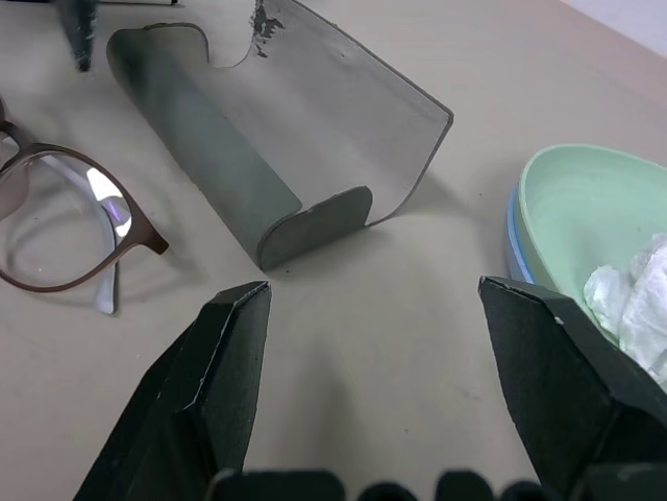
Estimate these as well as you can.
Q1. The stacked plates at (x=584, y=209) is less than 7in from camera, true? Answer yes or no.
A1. No.

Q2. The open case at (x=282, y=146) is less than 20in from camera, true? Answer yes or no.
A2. Yes.

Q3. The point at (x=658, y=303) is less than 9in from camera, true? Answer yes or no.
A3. Yes.

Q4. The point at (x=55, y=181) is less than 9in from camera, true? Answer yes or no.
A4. Yes.

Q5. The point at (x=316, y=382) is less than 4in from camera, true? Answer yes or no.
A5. No.

